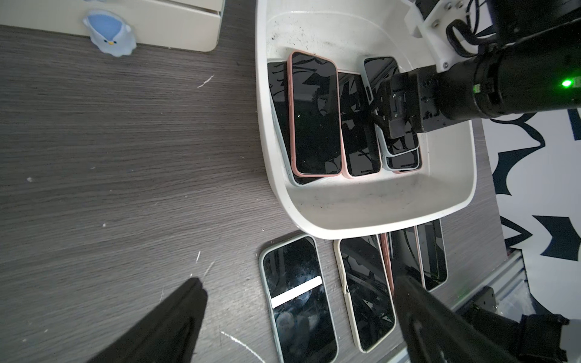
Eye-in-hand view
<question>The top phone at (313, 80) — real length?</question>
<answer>It measures roughly 0.149 m.</answer>
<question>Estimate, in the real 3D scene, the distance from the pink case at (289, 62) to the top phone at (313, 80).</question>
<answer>Somewhere around 0.037 m.</answer>
